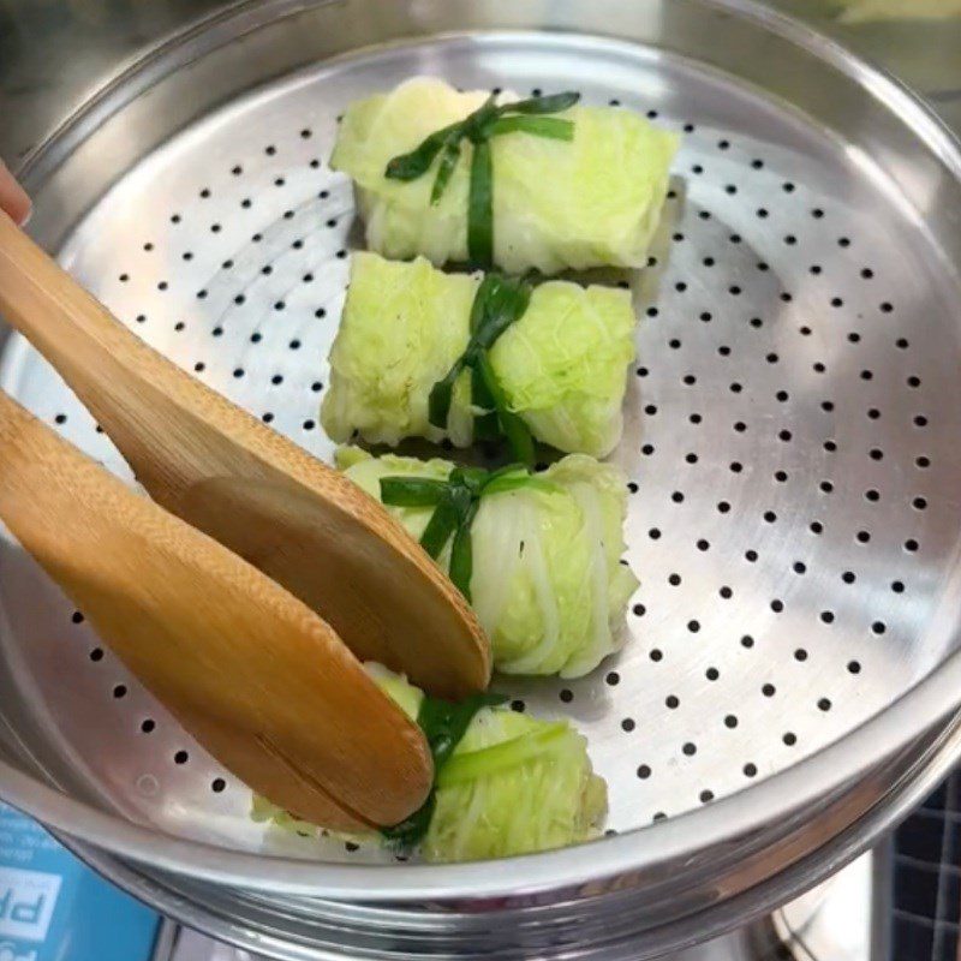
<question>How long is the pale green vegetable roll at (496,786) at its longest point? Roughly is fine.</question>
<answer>8 centimeters</answer>
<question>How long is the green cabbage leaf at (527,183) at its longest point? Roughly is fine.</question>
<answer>9 centimeters</answer>
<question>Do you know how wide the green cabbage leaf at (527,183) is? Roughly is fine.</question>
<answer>5 centimeters</answer>
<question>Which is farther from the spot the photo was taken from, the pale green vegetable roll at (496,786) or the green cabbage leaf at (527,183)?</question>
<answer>The green cabbage leaf</answer>
